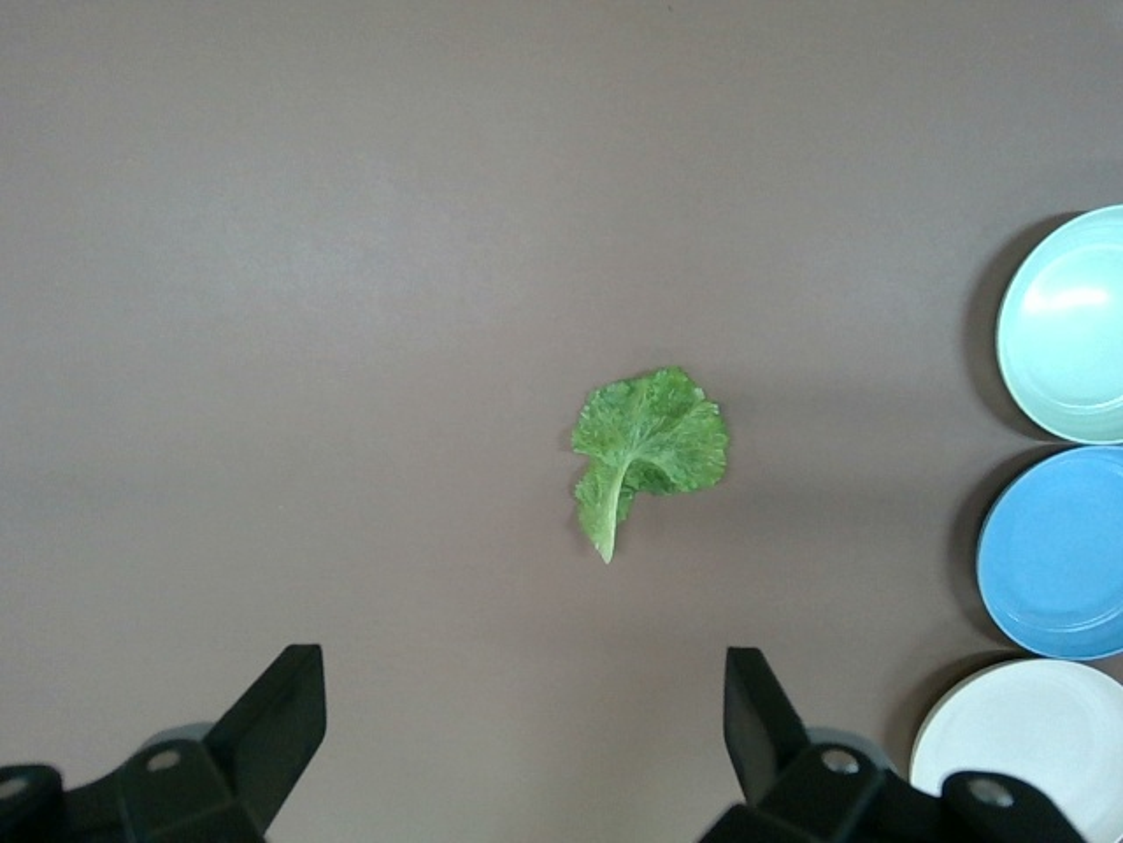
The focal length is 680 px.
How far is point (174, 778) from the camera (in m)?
0.100
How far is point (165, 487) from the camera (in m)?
0.596
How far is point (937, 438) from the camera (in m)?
0.601
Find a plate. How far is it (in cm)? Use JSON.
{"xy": [1062, 306], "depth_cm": 57.2}
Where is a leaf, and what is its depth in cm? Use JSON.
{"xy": [650, 431], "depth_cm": 57.6}
